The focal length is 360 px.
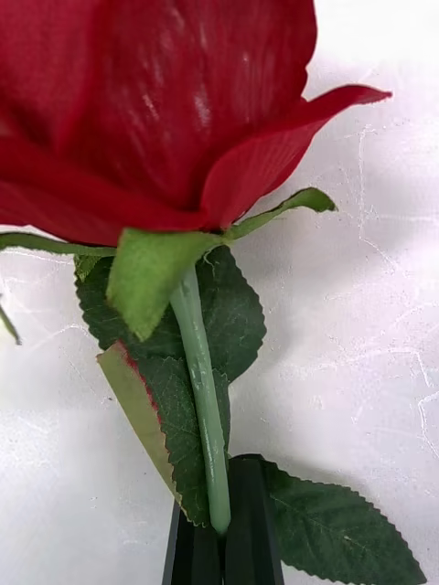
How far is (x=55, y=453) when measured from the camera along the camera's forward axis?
11.1 centimetres

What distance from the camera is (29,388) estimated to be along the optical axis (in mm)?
112

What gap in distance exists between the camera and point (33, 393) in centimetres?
11.2

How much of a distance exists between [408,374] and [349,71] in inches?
3.45

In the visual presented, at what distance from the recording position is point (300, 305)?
10.2cm

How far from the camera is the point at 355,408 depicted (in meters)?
0.099

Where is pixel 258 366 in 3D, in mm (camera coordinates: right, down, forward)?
(13, 21, 105)

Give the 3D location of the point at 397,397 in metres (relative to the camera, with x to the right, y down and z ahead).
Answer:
(0.050, 0.028, 0.098)

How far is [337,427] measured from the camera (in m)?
0.100

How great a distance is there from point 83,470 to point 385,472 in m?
0.088

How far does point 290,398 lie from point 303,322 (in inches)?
0.86

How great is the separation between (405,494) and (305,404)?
36 millimetres

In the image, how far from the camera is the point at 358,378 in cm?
10.0

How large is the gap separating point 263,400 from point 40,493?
0.249ft

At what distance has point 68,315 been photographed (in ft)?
0.373

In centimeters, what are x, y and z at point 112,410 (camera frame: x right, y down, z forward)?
(-3.2, 3.6, 11.1)

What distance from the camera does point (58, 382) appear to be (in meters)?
0.111

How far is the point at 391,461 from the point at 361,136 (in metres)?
0.091
